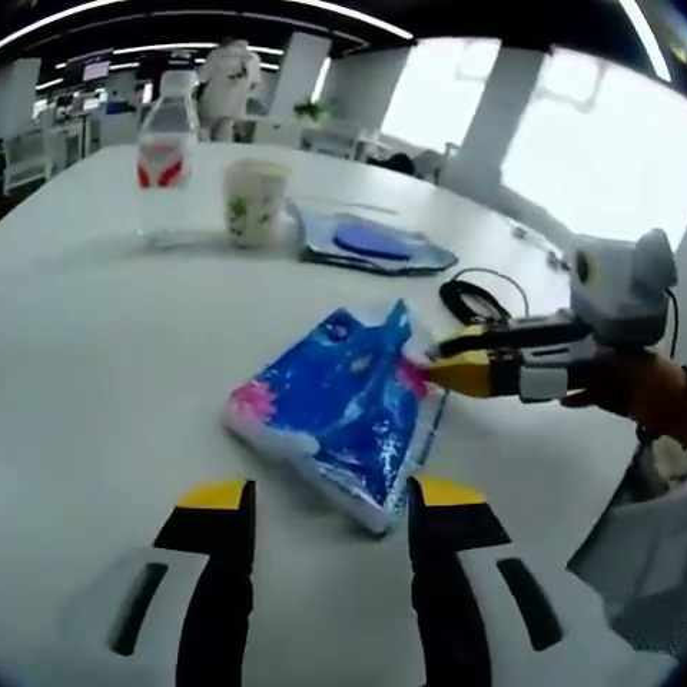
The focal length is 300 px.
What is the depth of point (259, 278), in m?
0.257
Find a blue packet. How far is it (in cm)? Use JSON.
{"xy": [344, 408], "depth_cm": 16.1}
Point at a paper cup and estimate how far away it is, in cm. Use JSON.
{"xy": [255, 185], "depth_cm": 24.0}
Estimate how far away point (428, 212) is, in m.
0.640
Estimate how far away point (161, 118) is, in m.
0.172
